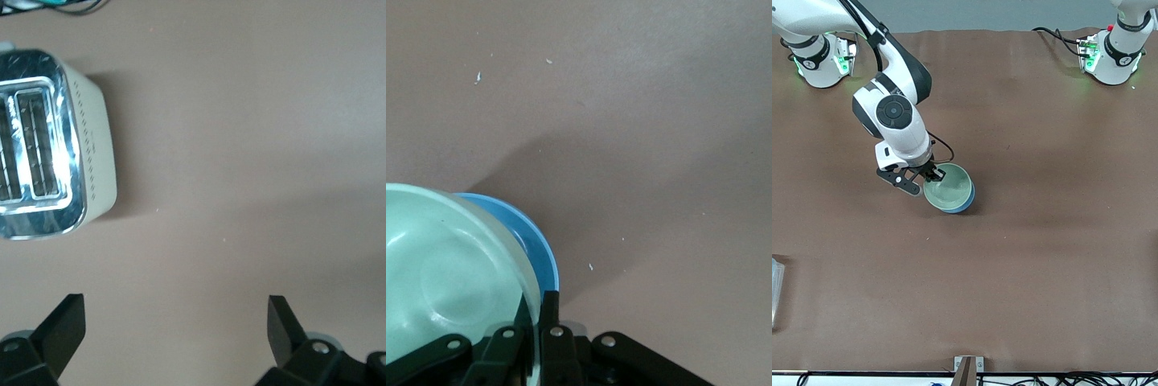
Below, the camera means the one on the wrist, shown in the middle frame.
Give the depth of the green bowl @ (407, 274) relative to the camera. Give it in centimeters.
Approximately 19.4 cm.
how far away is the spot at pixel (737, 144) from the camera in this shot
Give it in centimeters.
Close to 25.9 cm.
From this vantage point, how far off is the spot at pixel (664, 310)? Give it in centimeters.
27.9 cm from the camera.
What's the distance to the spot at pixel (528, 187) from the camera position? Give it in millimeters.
261 mm, roughly.
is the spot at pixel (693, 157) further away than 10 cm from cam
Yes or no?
yes
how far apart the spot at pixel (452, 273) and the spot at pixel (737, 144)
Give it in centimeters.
roughly 23.9 cm
